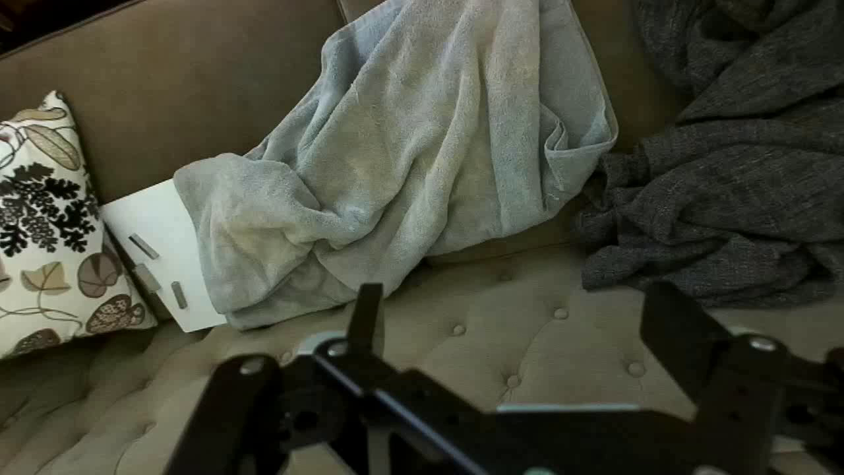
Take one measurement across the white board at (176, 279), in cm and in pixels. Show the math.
Actual span ≈ 29.8 cm
Edge pixels: (134, 192), (200, 329)
Span in pixels = √((200 − 134)² + (329 − 192)²) = 152 px
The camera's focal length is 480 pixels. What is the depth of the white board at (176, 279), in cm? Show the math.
Depth = focal length × actual span / span in pixels = 480 × 29.8 / 152 = 94.1 cm
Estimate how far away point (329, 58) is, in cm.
72.6
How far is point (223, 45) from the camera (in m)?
0.760
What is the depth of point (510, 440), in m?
0.077
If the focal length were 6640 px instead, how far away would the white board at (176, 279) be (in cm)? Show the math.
Depth = focal length × actual span / span in pixels = 6640 × 29.8 / 152 = 1301.8 cm
